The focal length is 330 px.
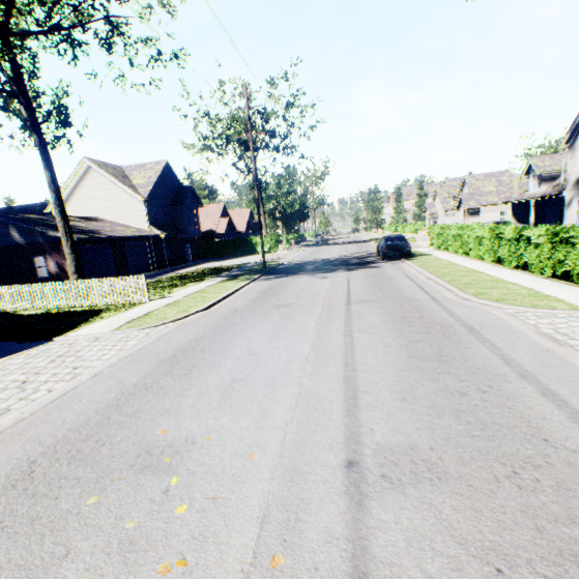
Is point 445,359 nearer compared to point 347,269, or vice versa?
point 445,359

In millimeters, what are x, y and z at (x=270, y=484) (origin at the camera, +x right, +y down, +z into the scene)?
(-196, 2039, 3408)

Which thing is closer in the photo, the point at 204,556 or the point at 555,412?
the point at 204,556

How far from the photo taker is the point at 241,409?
4942mm

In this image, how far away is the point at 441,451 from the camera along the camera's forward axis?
144 inches

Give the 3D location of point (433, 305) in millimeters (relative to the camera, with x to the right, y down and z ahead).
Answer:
(4291, 476, 9917)

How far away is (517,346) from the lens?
629 centimetres

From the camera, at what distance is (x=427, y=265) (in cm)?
1762

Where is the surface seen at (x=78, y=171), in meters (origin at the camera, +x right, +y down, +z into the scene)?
(-20.34, -11.32, 32.03)

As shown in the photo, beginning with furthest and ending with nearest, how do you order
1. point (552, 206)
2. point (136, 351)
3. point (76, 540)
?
point (552, 206), point (136, 351), point (76, 540)

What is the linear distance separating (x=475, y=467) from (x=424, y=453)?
503mm

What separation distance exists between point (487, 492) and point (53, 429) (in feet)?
18.6

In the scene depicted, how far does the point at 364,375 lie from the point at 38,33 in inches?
729

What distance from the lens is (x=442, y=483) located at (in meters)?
3.21

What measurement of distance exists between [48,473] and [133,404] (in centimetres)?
159

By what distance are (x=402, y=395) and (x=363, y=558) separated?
2681 mm

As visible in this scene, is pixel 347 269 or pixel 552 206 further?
pixel 552 206

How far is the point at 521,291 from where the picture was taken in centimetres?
1015

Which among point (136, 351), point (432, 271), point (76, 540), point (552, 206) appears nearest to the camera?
point (76, 540)

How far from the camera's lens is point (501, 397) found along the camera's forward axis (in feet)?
15.1

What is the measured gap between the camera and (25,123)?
54.3 feet

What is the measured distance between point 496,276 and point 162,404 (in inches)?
510

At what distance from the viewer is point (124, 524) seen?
10.0ft
